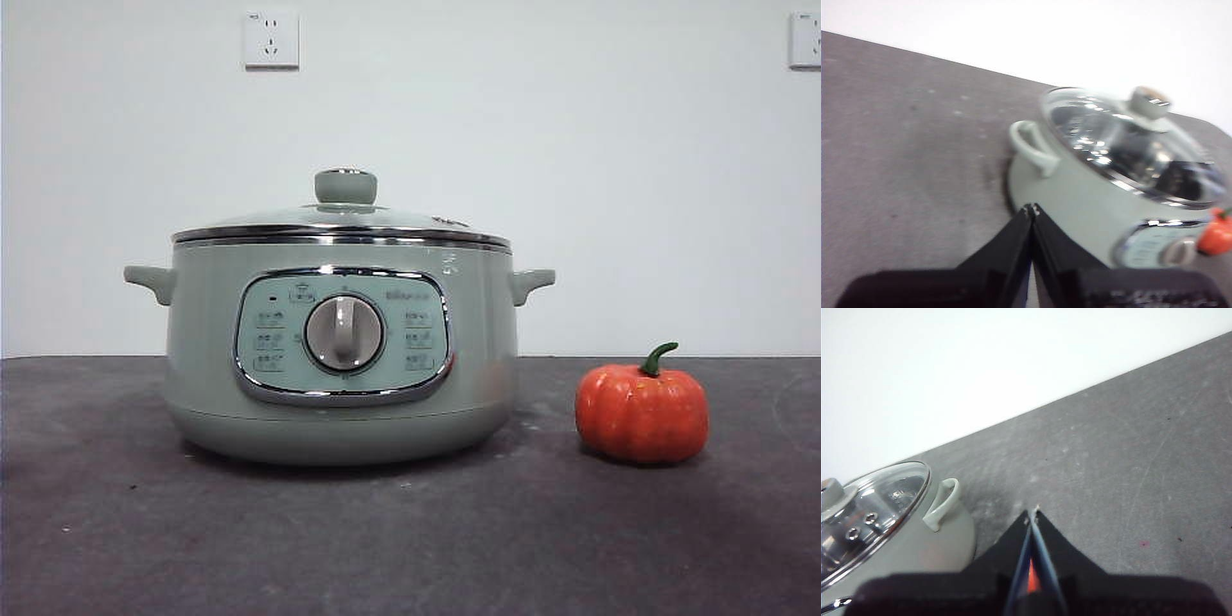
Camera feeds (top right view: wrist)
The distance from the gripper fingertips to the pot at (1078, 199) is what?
About 16.3 cm

